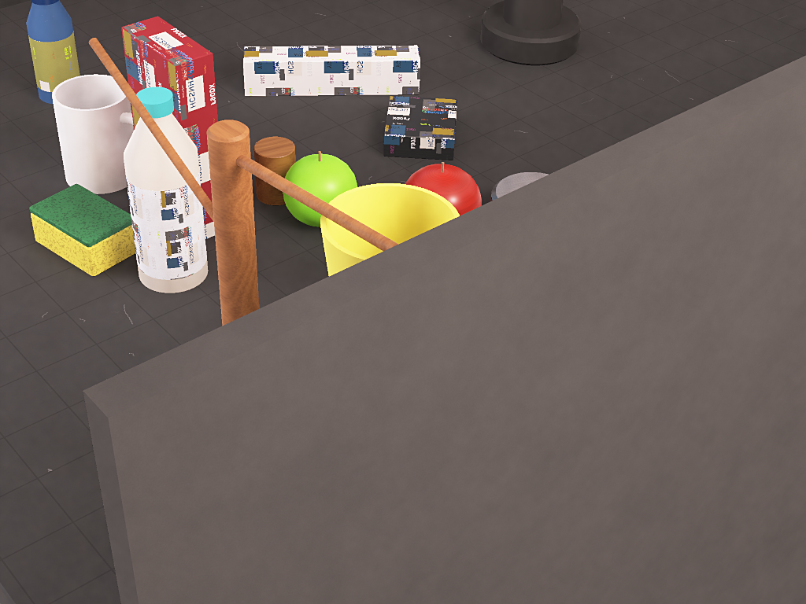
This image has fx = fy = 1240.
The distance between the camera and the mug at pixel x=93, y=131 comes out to 3.9ft.
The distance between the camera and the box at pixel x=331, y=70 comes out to 4.6ft.
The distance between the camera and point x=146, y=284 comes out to 3.7ft.
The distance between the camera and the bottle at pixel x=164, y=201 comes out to 3.5ft.
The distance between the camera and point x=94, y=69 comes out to 4.7ft.
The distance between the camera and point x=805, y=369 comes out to 3.1ft.
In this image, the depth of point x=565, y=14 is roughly 5.0ft.
